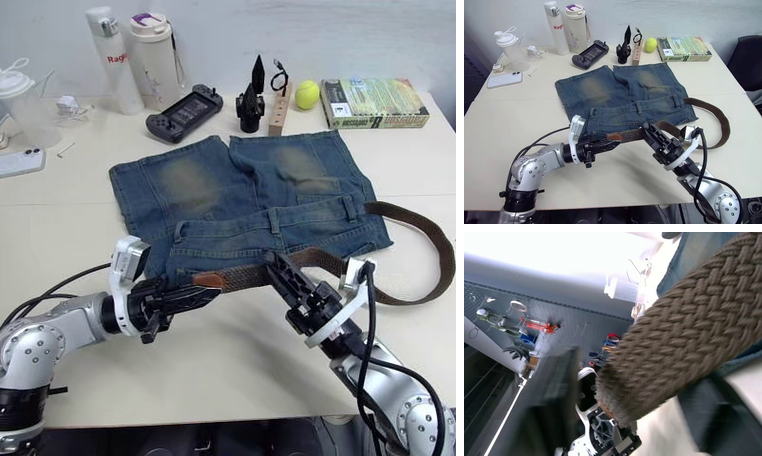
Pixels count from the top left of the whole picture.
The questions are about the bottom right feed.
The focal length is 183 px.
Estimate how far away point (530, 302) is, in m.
1.030
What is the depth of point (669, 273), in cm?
47.9
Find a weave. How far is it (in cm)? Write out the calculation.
Position in the image: (687, 339)
Edge pixels: (663, 295), (719, 365)
Size in the image = sqrt((719 - 663)**2 + (365 - 295)**2) = 90 px
Real size ~ 3.2 cm
Distance from the camera = focal length * real size / size in the image = 183 * 3.2 / 90 = 6.5 cm
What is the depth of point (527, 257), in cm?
89.7
